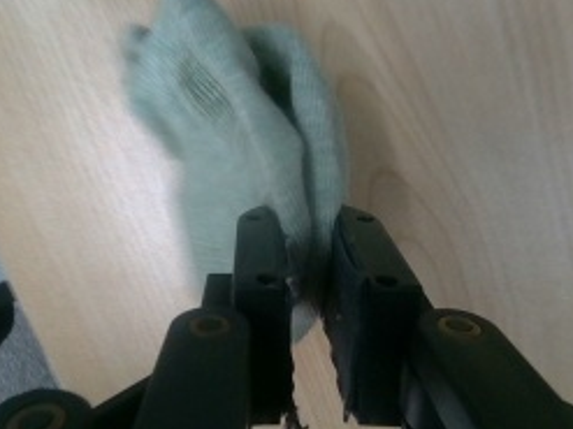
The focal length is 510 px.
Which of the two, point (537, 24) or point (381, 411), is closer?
point (381, 411)

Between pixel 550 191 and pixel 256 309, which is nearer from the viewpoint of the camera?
pixel 256 309

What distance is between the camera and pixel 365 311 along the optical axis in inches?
3.09

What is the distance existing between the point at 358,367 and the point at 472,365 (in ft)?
0.068

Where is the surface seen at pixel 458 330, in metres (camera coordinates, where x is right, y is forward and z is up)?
(0.025, 0.076, -0.017)

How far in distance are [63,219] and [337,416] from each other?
0.367 ft

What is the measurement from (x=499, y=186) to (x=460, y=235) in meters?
0.018

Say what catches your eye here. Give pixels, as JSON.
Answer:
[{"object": "green sock", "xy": [233, 131]}]

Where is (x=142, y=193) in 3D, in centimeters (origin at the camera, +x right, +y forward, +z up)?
(-4.5, 15.5, 0.6)

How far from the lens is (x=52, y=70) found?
0.147 m

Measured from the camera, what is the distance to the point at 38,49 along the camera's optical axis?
0.479ft

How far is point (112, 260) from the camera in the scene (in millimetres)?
160

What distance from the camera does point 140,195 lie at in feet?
0.509

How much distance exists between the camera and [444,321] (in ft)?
0.249

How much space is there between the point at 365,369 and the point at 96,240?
0.354 feet

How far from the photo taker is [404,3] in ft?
0.472

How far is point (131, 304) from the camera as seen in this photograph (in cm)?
16.3

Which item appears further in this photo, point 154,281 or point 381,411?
point 154,281
